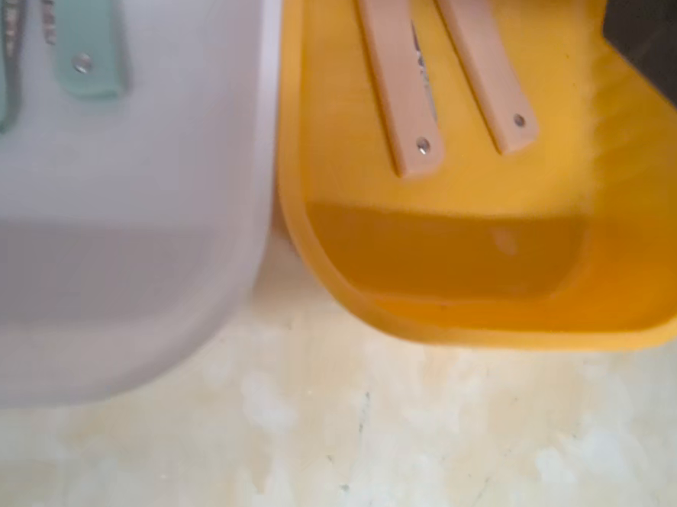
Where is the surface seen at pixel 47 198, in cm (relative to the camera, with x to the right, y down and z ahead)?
(-10.3, -1.8, 19.2)

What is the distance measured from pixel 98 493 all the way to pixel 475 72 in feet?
0.705

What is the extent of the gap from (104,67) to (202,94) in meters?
0.034

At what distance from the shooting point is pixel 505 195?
228 mm

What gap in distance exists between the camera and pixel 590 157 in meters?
0.238

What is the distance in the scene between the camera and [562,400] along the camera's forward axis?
224 millimetres

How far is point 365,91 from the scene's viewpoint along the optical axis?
0.220 metres

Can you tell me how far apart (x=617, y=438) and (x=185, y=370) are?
0.630 feet

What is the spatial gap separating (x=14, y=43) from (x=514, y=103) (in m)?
0.199

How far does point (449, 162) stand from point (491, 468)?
12.5 centimetres

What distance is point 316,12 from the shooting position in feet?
0.717

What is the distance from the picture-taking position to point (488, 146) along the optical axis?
229 mm

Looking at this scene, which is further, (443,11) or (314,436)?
(443,11)

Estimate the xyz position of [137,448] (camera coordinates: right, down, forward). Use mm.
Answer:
(-70, 65, 190)

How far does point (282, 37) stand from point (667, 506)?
9.90 inches

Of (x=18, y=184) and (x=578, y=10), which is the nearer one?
(x=18, y=184)

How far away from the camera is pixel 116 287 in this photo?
0.193 metres

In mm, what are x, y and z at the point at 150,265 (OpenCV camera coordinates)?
(-68, 4, 196)

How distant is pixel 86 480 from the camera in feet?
0.608

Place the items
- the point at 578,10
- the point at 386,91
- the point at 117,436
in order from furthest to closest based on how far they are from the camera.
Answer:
1. the point at 578,10
2. the point at 386,91
3. the point at 117,436

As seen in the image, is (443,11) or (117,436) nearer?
(117,436)

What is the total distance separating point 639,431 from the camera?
230 mm

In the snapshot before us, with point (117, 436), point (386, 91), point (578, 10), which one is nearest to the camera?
point (117, 436)
